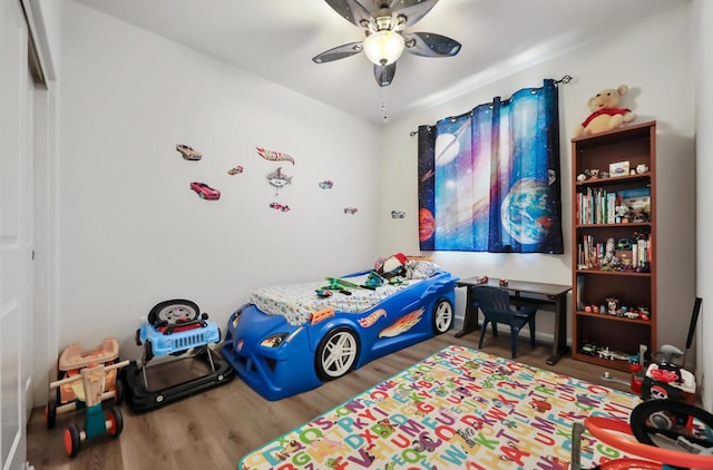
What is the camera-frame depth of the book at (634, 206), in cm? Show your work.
Edge pixels: (634, 188), (634, 222)
Actual span across the view ≈ 28.2 cm
Apparent span = 222 - 188 = 34 px
Focal length ≈ 290 px
Distance = focal length · actual span / apparent span = 290 · 28.2 / 34 = 240.5 cm
